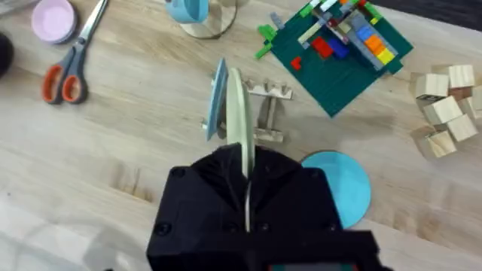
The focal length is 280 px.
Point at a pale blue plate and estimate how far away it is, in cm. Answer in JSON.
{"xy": [349, 181], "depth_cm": 40.5}
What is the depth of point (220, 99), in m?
0.338
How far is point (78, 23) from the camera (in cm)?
48.4
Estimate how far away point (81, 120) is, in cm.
47.0
